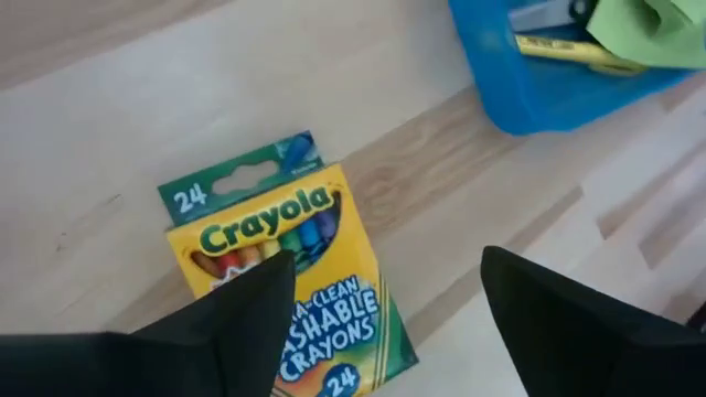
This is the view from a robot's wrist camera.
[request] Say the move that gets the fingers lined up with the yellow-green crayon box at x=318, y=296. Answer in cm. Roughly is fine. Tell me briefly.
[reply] 3 centimetres left and 3 centimetres down should do it.
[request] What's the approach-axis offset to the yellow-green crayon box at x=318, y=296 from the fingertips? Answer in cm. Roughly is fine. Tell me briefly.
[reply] 3 centimetres forward.
